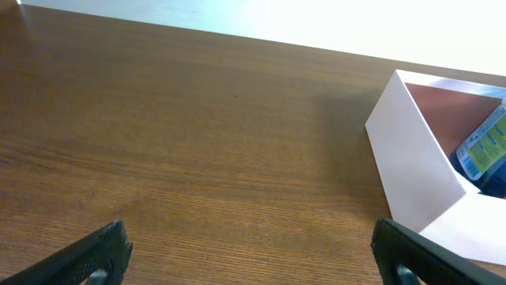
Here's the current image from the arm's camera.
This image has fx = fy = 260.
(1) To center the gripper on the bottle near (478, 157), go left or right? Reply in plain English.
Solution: Right, judging by the image.
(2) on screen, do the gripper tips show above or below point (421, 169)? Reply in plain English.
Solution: In the picture, the gripper tips are below point (421, 169).
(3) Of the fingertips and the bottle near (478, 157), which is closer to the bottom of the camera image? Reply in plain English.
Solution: The fingertips are closer to the bottom edge than the bottle near (478, 157).
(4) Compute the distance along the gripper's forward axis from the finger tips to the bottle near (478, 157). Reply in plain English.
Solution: 19.4 centimetres forward.
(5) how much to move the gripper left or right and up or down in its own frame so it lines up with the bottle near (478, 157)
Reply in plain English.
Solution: The gripper should go 26.8 centimetres right and 7.6 centimetres down.
